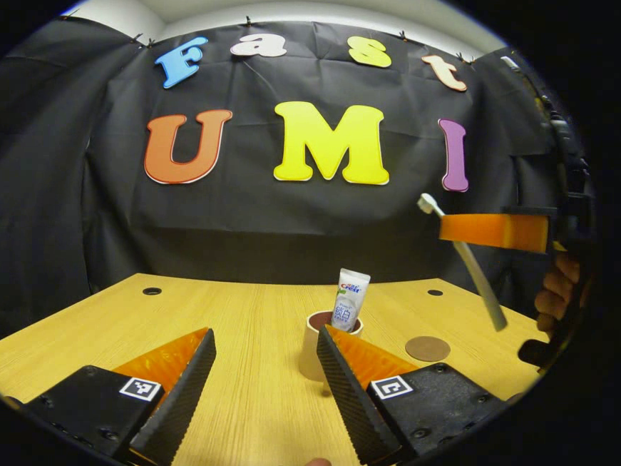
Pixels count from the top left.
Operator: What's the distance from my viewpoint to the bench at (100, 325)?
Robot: Approx. 23.1 cm.
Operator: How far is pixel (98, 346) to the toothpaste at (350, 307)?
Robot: Approx. 37.1 cm.
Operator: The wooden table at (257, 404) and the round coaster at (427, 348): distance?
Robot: Approx. 28.5 cm.
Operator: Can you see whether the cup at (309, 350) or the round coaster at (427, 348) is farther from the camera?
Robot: The round coaster.
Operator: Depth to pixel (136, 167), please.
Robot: Approx. 52.0 cm.
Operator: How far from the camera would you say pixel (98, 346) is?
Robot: Approx. 18.0 cm.
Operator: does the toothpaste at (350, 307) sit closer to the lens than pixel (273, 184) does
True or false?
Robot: True.
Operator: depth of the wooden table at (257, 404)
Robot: Approx. 18.0 cm.
